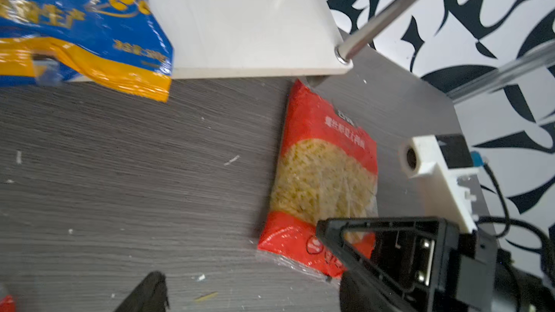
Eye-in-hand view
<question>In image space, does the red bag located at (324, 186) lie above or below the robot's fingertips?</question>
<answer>above</answer>
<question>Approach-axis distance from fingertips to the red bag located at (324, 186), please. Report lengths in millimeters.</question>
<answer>187</answer>
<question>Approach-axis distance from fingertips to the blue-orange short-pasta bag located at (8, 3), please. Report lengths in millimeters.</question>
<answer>97</answer>
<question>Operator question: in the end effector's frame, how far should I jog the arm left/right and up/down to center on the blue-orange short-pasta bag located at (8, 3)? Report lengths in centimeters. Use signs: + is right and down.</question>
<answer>(-13.3, -8.8)</answer>
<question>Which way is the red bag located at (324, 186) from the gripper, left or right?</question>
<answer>right</answer>
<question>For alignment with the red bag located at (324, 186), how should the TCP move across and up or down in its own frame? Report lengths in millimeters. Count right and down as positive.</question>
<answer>(90, 93)</answer>
